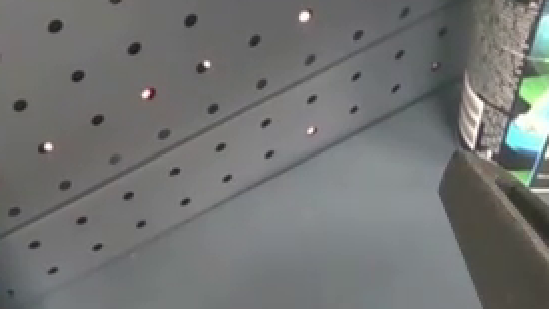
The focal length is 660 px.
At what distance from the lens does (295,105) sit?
12.91 inches

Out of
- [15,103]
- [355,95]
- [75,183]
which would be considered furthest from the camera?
[355,95]

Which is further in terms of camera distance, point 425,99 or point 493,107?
point 425,99

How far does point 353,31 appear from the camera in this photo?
31.7 centimetres

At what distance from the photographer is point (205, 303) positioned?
12.18 inches

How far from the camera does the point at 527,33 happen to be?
275mm

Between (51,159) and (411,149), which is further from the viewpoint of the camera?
(411,149)

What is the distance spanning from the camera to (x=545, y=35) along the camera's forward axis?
27.3 cm

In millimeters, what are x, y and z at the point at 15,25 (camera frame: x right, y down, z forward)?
(-89, -45, 218)

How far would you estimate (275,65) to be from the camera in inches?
11.95

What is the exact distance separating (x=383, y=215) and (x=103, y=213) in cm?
13.7

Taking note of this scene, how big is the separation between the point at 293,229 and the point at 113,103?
0.117m

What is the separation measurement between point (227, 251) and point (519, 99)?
0.144 m

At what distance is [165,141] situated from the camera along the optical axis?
29.6 centimetres

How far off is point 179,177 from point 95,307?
77 mm

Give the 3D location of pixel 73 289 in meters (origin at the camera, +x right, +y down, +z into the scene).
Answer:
(-0.101, 0.068, 0.315)

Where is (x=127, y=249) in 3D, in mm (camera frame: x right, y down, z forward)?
(-75, 48, 327)

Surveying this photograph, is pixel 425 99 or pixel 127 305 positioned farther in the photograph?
pixel 425 99

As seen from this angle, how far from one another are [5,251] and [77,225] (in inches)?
1.41

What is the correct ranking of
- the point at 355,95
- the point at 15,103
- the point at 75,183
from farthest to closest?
the point at 355,95, the point at 75,183, the point at 15,103

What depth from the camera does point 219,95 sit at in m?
0.296

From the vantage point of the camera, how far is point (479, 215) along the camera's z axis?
123 millimetres

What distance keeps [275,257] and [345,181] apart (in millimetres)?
57
